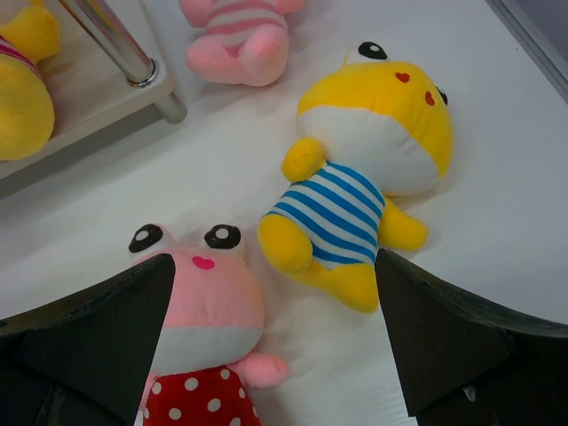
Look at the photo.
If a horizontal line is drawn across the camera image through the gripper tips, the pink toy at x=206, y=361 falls below it.
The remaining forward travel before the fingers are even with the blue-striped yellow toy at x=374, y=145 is 4.2 inches.
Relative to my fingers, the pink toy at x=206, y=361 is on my left.
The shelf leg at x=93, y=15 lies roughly 8.3 inches from the fingertips.
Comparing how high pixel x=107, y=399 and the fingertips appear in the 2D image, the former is lower.
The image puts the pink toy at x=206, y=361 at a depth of 8.6 inches.
